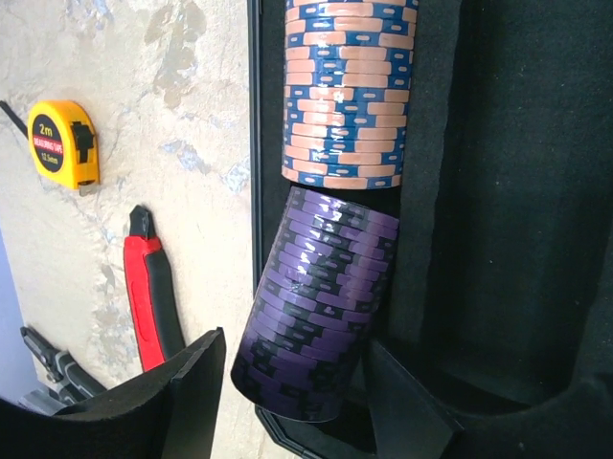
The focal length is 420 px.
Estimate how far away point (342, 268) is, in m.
0.121
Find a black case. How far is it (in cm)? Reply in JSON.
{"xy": [544, 287], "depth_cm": 12.8}
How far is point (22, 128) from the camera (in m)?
0.338
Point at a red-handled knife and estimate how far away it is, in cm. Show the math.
Location: (149, 279)
Edge pixels: (127, 291), (171, 282)
Span in the image = sqrt((171 - 127)^2 + (291 - 282)^2) = 45 px
Physical span: about 3.1 cm
Distance = focal length * physical span / span in the image = 420 * 3.1 / 45 = 28.9 cm
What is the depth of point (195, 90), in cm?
22.7
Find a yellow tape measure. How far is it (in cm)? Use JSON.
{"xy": [59, 129], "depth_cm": 27.4}
